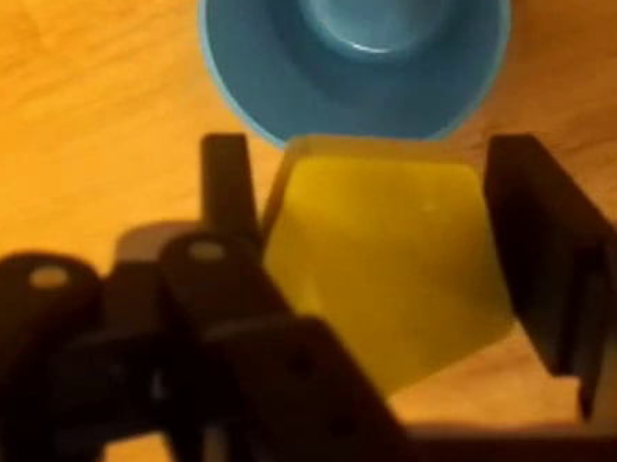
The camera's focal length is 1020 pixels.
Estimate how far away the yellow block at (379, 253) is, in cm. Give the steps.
Real size ≈ 3.8 cm
Edges: (353, 140), (410, 386)
Apparent size = √((410 − 353)² + (386 − 140)²) = 253 px
Depth = focal length × real size ÷ apparent size = 1020 × 3.8 ÷ 253 = 15.3 cm
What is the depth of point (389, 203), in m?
0.152
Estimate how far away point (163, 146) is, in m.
0.396
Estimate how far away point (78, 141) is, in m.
0.406
